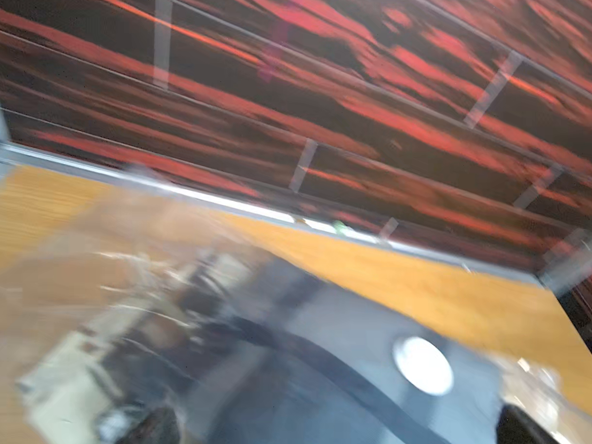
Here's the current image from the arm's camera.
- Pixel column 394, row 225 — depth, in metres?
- approximately 0.666 meters
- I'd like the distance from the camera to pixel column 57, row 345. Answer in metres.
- approximately 0.361 meters
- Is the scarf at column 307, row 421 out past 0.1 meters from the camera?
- yes
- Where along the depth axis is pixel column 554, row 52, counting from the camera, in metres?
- approximately 0.438 meters
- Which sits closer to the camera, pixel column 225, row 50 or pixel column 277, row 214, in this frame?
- pixel column 225, row 50
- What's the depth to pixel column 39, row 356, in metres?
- approximately 0.351 meters
